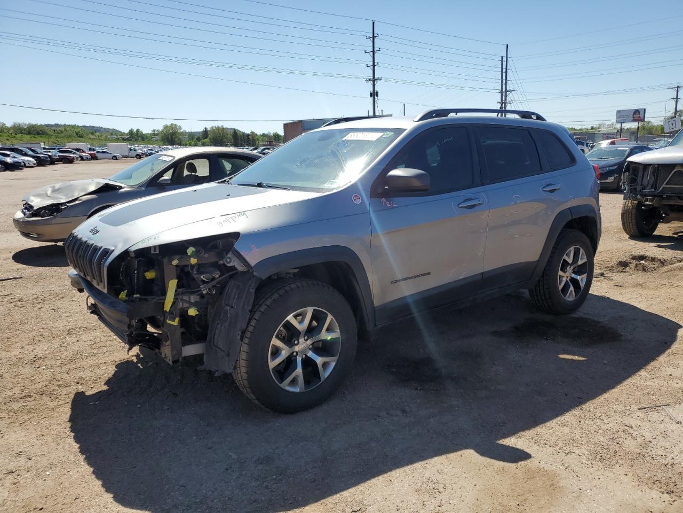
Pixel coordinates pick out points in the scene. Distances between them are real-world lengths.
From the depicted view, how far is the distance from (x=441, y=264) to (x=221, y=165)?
5.20 meters

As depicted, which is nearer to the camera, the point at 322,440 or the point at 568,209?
the point at 322,440

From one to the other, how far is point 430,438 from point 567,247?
278 cm

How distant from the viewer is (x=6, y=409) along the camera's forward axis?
3441 millimetres

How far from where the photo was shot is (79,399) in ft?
11.7

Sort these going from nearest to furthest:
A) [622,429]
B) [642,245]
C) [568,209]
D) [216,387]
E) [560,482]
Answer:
1. [560,482]
2. [622,429]
3. [216,387]
4. [568,209]
5. [642,245]

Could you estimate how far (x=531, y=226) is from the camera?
15.0ft

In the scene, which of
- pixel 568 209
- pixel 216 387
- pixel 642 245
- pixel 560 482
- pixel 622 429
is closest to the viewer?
pixel 560 482

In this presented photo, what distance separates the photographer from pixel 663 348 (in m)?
4.36

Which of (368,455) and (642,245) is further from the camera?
(642,245)

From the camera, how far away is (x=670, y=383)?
3725mm

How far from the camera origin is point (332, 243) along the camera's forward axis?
3285 millimetres

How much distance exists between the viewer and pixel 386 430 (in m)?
3.17

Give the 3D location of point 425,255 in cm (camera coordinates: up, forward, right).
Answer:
(1, 380, 63)

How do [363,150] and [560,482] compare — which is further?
[363,150]

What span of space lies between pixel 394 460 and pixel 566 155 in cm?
369

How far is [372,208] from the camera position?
352 cm

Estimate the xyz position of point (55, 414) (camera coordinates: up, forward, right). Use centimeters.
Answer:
(-106, 339, -192)

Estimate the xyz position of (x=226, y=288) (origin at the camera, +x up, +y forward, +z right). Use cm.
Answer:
(-19, 308, -70)

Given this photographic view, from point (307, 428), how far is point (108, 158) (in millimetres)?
72509

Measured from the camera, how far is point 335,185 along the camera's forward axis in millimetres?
3586

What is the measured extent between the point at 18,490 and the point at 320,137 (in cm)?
330

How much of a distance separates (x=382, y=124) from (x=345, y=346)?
1.86 m
